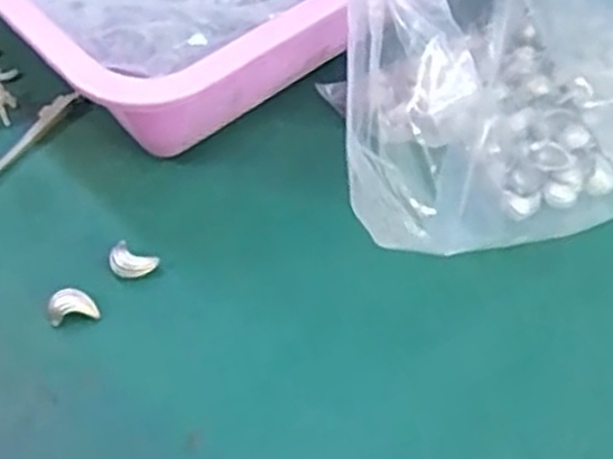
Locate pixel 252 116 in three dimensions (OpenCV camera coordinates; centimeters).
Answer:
(-2.6, -5.5, 41.1)

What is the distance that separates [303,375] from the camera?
0.339 m

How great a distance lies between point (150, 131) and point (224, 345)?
0.092 m

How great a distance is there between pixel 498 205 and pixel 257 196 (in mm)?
106

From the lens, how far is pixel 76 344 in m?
0.343

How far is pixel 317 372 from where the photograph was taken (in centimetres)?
34.0

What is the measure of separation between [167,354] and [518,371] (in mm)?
138

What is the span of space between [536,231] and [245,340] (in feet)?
0.448

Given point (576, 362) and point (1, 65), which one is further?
point (1, 65)

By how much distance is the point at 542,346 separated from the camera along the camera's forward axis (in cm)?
35.1

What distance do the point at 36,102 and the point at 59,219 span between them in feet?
0.243

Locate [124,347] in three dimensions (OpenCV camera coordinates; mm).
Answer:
(-73, 47, 345)

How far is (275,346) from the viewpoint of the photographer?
34.4cm

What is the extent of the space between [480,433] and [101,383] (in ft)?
0.477

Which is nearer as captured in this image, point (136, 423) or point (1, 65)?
point (136, 423)

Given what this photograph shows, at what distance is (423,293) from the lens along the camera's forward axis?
1.173 ft

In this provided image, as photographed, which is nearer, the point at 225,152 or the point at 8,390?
the point at 8,390

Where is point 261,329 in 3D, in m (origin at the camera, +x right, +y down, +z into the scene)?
(-0.018, 0.040, 0.348)

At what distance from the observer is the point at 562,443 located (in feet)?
1.083

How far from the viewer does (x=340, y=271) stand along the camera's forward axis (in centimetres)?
36.5

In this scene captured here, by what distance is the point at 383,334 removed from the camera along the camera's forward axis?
13.72 inches
